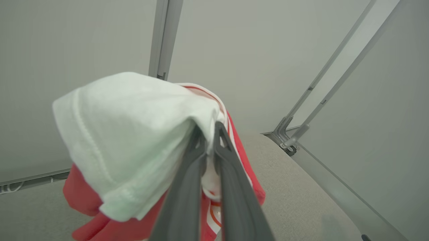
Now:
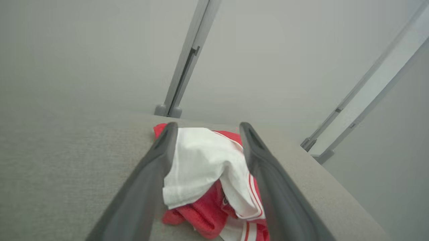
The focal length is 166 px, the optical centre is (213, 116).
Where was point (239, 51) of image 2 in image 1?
[205, 66]
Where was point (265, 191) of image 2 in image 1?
on the gripper
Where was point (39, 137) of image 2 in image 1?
out of view
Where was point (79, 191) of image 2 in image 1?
out of view
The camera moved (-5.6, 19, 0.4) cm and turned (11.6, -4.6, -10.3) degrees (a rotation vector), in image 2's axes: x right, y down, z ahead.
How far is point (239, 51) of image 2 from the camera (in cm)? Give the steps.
In image 1: (205, 66)
Lens distortion: small
Corrected for the turn = (205, 66) rotated by (-11.6, 4.6, 10.3) degrees = (224, 101)
Parallax in y = 101 - 51 = 50 px
Pixels from centre = 101 - 116 = -15 px
Depth = (focal length × move down - pixels from centre × move ahead) / parallax = (166 × 19 - (-15) × 0.4) / 50 = (3154 - (-6)) / 50 = 3160 / 50 = 63.2 cm
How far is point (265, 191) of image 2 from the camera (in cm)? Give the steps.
In image 1: it moves with the camera, so can't triangulate
Depth ≈ 6.8 cm
